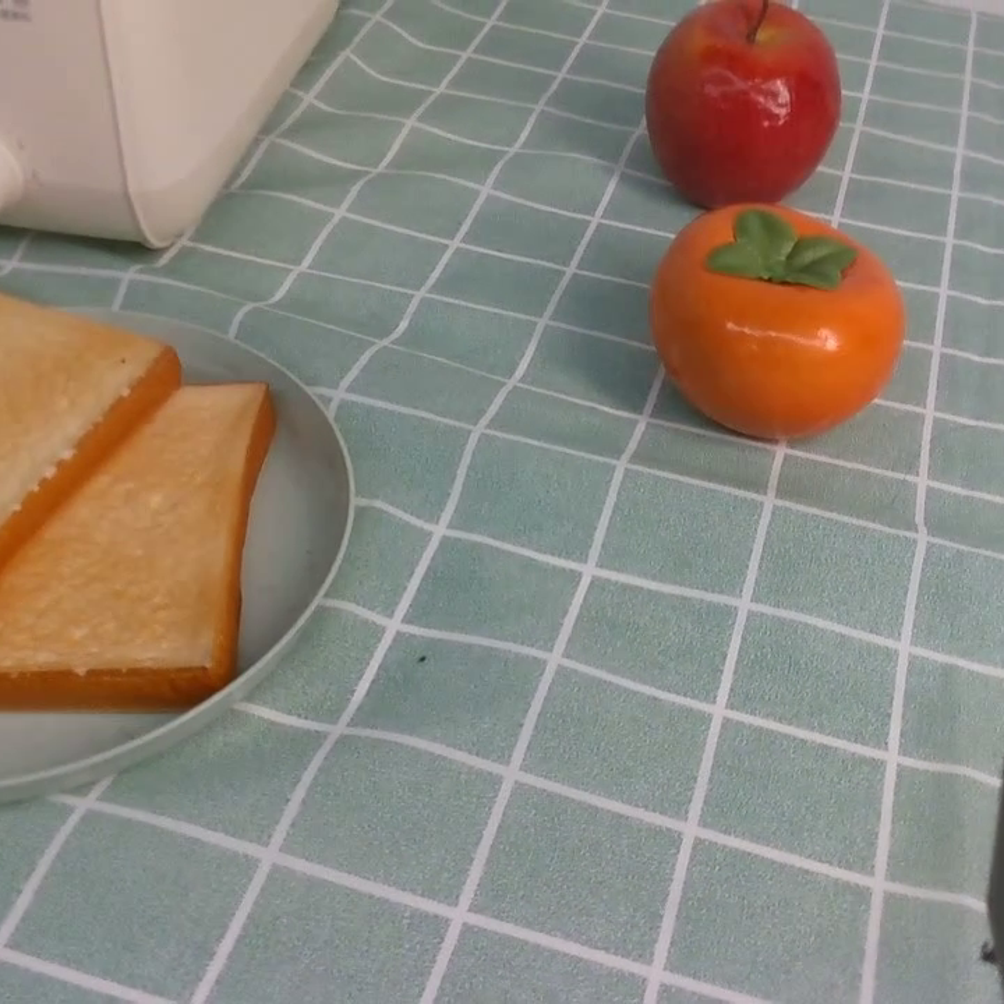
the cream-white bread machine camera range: 41.8 cm.
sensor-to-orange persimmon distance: 39.6 cm.
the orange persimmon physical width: 8.4 cm.
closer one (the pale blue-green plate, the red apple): The pale blue-green plate.
